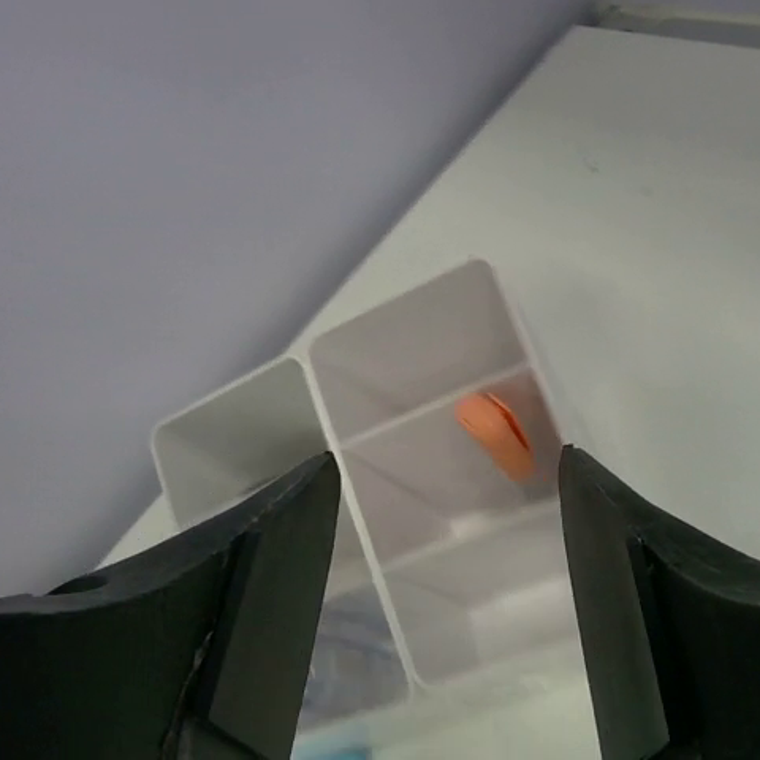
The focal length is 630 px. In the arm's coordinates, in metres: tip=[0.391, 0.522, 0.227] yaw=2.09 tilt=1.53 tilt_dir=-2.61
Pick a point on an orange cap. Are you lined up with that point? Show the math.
Orange cap: pixel (486, 418)
Spot straight below the gripper: (638, 652)
Gap right in the picture ≈ -0.019 m
Gap up in the picture ≈ 0.062 m
Picture right, in the arm's axes = (cos(yaw), sin(yaw)) = (cos(2.09), sin(2.09)) = (-0.496, 0.868)
Picture up, in the arm's axes = (-sin(yaw), cos(yaw)) = (-0.868, -0.496)
Move = gap right * picture right + gap up * picture up = -0.019 * (-0.496, 0.868) + 0.062 * (-0.868, -0.496) = (-0.044, -0.047) m
New position = tip + move = (0.391, 0.522) + (-0.044, -0.047) = (0.347, 0.475) m
Length of the move = sqrt((-0.044)^2 + (-0.047)^2) = 0.064 m
Lined up (within 0.02 m)? 0.064 >= 0.02, so no
